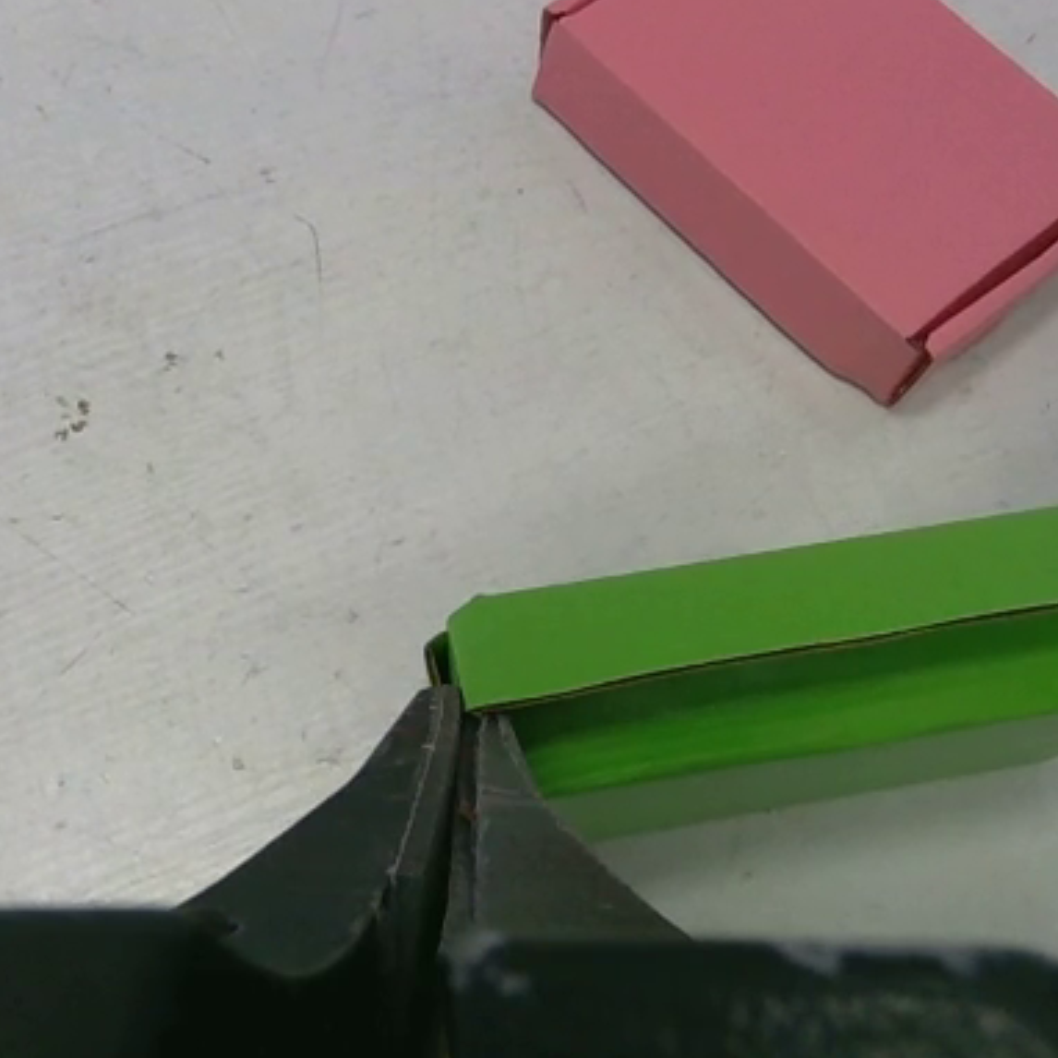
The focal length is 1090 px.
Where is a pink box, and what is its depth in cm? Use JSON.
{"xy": [865, 164], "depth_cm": 25.3}
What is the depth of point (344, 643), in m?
0.238
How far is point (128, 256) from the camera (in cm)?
27.0
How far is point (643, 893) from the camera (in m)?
0.222
